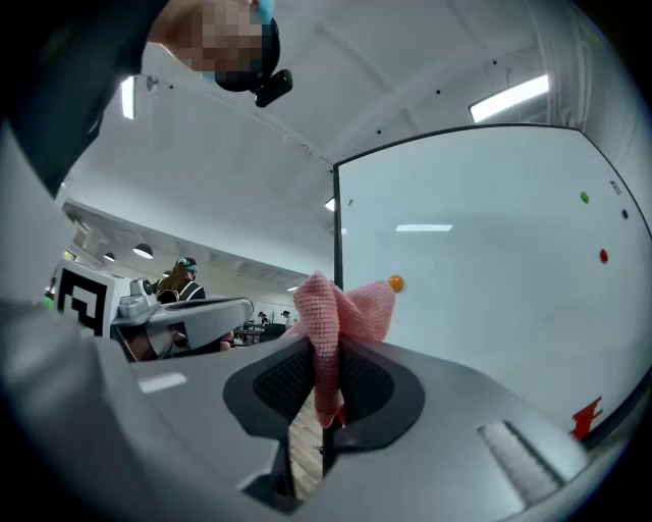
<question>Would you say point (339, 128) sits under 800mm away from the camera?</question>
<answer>no</answer>
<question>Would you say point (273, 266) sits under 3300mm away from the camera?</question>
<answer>yes</answer>
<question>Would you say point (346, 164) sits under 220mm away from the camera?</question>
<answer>no</answer>
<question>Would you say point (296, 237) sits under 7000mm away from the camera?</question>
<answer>yes</answer>
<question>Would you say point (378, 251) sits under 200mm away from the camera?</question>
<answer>no</answer>
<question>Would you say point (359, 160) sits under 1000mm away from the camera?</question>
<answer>yes</answer>
